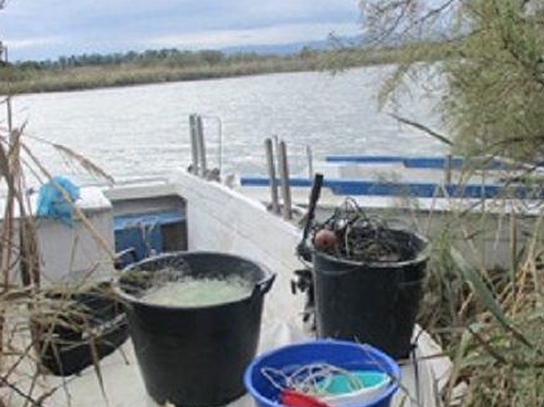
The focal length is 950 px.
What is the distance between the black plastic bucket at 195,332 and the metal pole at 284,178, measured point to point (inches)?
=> Approx. 61.6 in
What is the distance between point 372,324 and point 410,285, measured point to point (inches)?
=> Approx. 7.0 in
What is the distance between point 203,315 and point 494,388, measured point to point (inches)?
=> Approx. 34.2 in
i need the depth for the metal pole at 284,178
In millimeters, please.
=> Approx. 4199 mm
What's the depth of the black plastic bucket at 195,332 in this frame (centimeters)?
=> Approx. 276.3 cm
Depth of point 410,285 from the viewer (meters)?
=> Approx. 3.087 m
